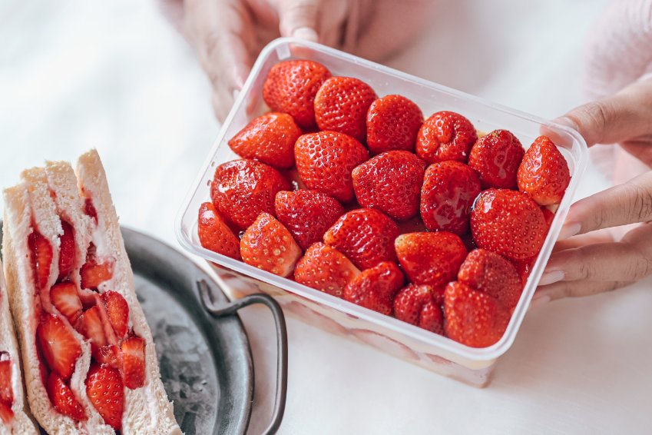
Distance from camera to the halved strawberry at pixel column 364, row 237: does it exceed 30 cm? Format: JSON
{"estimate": true}
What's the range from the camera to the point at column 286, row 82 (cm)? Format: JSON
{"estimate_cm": 52.4}
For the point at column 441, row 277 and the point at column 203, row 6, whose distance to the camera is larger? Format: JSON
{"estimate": "point at column 203, row 6"}
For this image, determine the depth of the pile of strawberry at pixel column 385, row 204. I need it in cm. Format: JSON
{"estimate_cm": 49.2}
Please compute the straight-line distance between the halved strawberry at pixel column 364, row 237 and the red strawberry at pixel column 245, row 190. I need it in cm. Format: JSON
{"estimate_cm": 6.1}
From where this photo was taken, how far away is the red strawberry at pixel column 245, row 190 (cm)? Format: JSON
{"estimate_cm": 50.0}
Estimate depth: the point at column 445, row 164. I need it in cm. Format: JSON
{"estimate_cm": 48.5}
